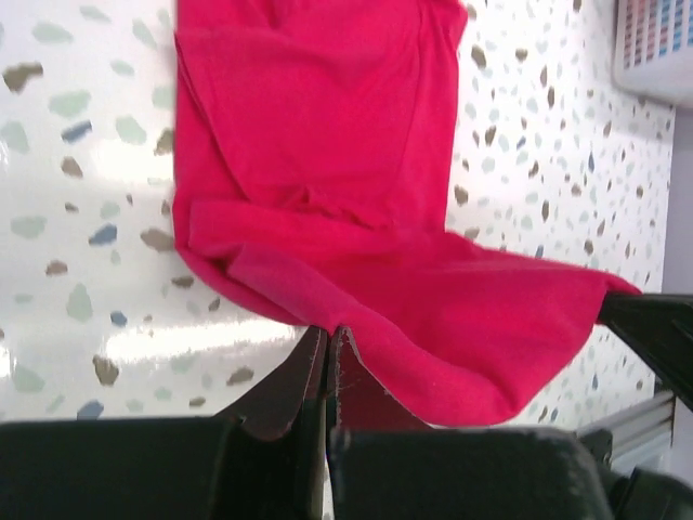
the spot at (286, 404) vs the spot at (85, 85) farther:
The spot at (85, 85)
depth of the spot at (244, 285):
25.7 cm
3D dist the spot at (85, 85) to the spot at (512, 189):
36.4 cm
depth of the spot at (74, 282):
23.3 cm
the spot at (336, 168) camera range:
30.3 cm
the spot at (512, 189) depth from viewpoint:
42.3 cm
